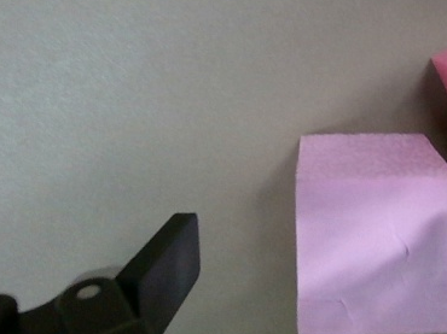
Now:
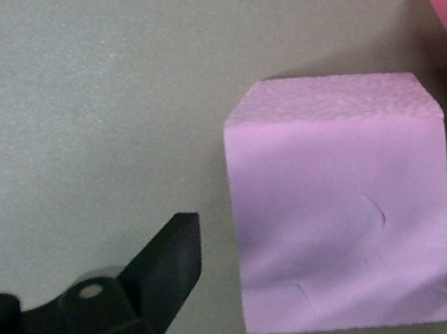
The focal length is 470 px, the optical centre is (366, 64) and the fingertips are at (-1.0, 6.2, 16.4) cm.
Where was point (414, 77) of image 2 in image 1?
[427, 139]
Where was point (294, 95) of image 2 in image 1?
[338, 152]
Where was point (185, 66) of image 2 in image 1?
[244, 120]
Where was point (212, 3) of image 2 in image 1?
[269, 71]
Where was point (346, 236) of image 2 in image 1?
[378, 265]
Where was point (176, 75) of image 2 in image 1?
[238, 126]
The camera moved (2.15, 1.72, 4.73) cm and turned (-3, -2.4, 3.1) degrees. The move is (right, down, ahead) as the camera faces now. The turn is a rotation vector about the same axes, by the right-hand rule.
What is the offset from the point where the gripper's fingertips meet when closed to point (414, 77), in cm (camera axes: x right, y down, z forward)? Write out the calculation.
Match in image 1: (427, 139)
Lens distortion: small
With the camera's turn undone = (427, 139) rotated by (3, 2.4, -3.1) degrees = (450, 110)
Disparity in x = 450 − 414 = 36 px
Pixels from centre = 450 − 366 = 84 px
Depth = (focal length × move right − pixels from centre × move ahead) / disparity = (470 × 2.15 − 84 × 4.73) / 36 = (1010.5 − 397.32) / 36 = 613.18 / 36 = 17.0 cm
Right of the camera = (x − centre x) × depth / focal length = (414 − 366) × 17.0 / 470 = 1.7 cm
Down from the camera = (y − centre y) × depth / focal length = (77 − 64) × 17.0 / 470 = 0.5 cm
From the fingertips = (right, down, depth) − fingertips = (1.7, 0.5, 17.0) − (-1.0, 6.2, 16.4) = (2.7, -5.7, 0.6) cm
Is that point where the fingertips would close? no
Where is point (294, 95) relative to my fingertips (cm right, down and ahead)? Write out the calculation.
Match in image 1: (338, 152)
Lens distortion: small
With the camera's turn undone = (338, 152) rotated by (3, 2.4, -3.1) degrees = (362, 127)
Disparity in x = 362 − 294 = 68 px
Pixels from centre = 362 − 366 = -4 px
Depth = (focal length × move right − pixels from centre × move ahead) / disparity = (470 × 2.15 − (-4) × 4.73) / 68 = (1010.5 − (-18.92)) / 68 = 1029.42 / 68 = 15.1 cm
Right of the camera = (x − centre x) × depth / focal length = (294 − 366) × 15.1 / 470 = -2.3 cm
Down from the camera = (y − centre y) × depth / focal length = (95 − 64) × 15.1 / 470 = 1.0 cm
From the fingertips = (right, down, depth) − fingertips = (-2.3, 1.0, 15.1) − (-1.0, 6.2, 16.4) = (-1.3, -5.2, -1.3) cm
Is that point where the fingertips would close? no
